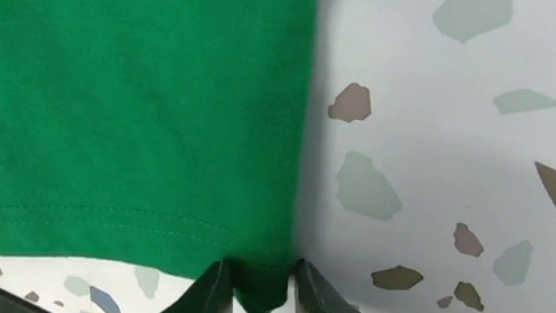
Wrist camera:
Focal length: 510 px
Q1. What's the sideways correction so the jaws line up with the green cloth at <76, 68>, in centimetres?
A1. left 4.9

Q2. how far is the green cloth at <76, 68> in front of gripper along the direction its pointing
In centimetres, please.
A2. 3.3

